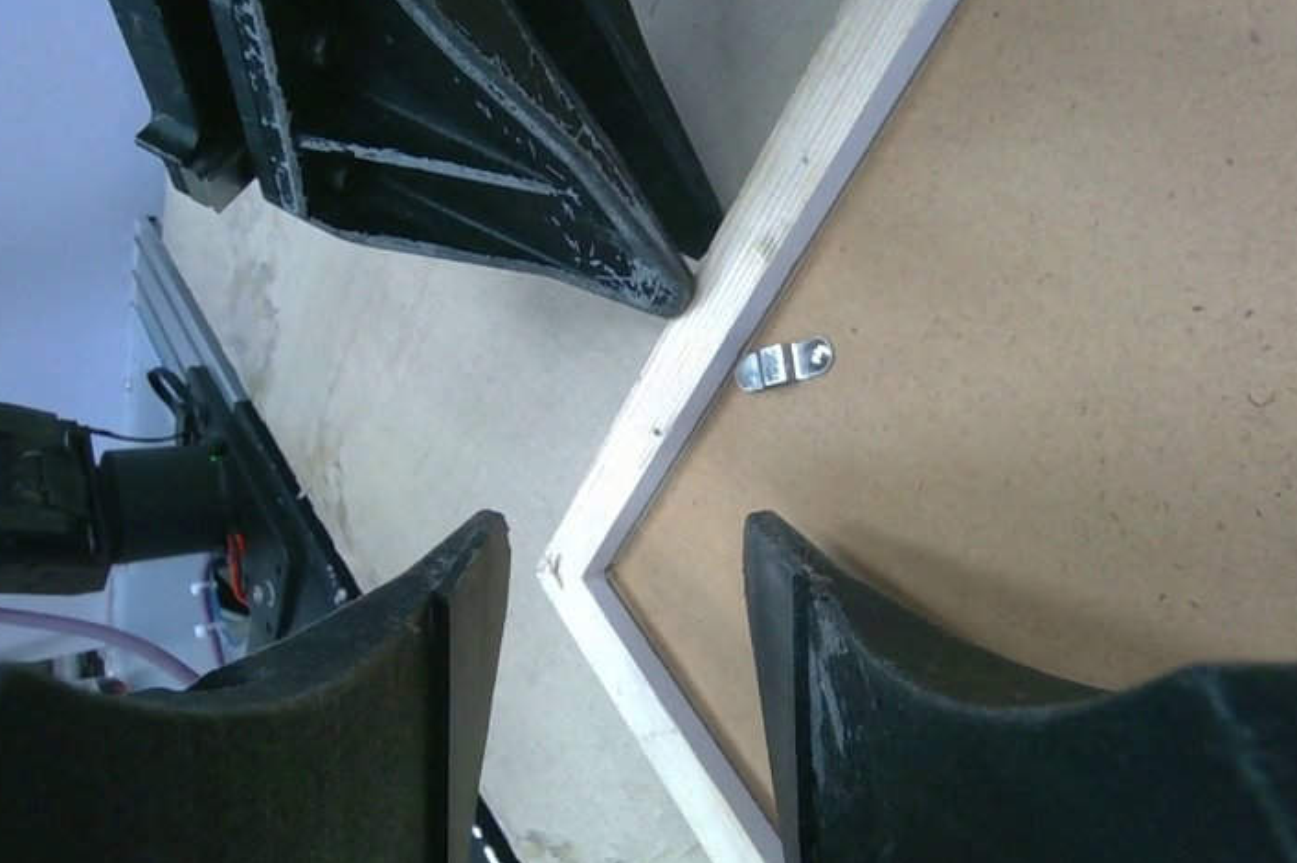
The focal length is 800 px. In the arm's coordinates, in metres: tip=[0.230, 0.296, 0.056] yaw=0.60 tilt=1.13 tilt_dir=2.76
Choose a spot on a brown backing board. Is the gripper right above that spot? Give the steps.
Brown backing board: pixel (1086, 448)
Spot straight below the gripper: (775, 506)
Gap right in the picture ≈ 0.064 m
Gap up in the picture ≈ 0.016 m
Picture right, in the arm's axes = (cos(yaw), sin(yaw)) = (cos(0.60), sin(0.60)) = (0.825, 0.565)
Picture up, in the arm's axes = (-sin(yaw), cos(yaw)) = (-0.565, 0.825)
Move = gap right × picture right + gap up × picture up = 0.064 × (0.825, 0.565) + 0.016 × (-0.565, 0.825) = (0.044, 0.049) m
Goal = tip + move = (0.230, 0.296) + (0.044, 0.049) = (0.274, 0.345) m
Distance to move = √(0.044² + 0.049²) = 0.066 m
Lined up (within 0.02 m)? 0.066 ≥ 0.02, so no
